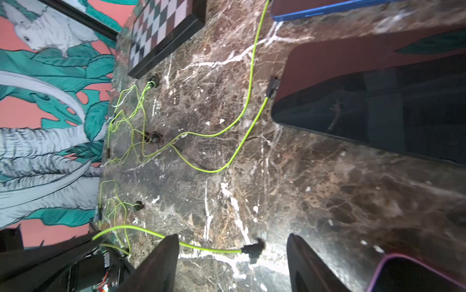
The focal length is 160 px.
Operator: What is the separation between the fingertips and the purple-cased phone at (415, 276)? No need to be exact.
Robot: 11cm
